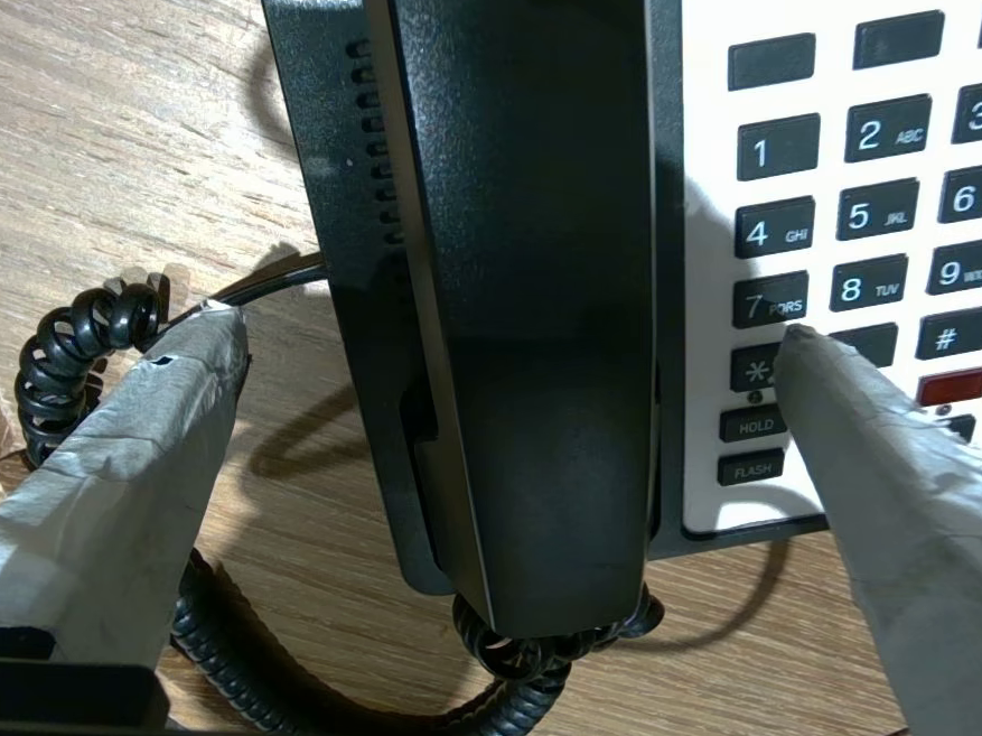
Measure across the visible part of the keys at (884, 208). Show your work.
Real span ≈ 1.5 cm
Opposite edges: (838, 216), (916, 203)
Span in pixels = √((916 − 838)² + (216 − 203)²) = 79 px
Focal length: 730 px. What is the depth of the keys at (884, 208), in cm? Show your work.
Distance from the camera = focal length × real span / span in pixels = 730 × 1.5 / 79 = 13.9 cm
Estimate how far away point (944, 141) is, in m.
0.133
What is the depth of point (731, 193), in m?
0.135
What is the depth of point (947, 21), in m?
0.124
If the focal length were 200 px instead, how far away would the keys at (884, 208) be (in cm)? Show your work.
Distance from the camera = focal length × real span / span in pixels = 200 × 1.5 / 79 = 3.8 cm
